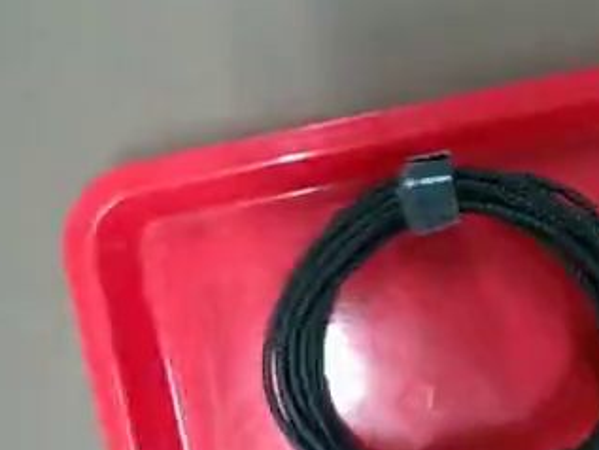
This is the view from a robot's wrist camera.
Tell me the distance between the camera and the point at (65, 388). No need to be exact.
Answer:
Approximately 37 centimeters.
From the camera, how far is the point at (594, 8)? No need to be exact.
Answer:
I'd say 34 centimeters.
how far away is the point at (40, 182) from the camera in this shot
No need to be exact.
Answer:
I'd estimate 38 centimeters.
